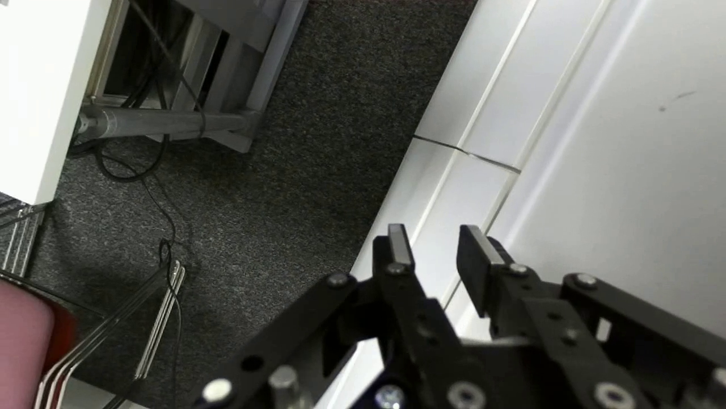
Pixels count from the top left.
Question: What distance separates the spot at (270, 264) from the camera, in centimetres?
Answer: 118.0 cm

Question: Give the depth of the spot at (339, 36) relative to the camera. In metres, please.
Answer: 1.027 m

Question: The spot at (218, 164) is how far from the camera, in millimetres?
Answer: 1122 mm

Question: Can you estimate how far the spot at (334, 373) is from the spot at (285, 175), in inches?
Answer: 40.4 in

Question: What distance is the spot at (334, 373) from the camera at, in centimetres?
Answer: 11.9 cm

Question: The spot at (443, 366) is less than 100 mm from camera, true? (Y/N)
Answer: Y

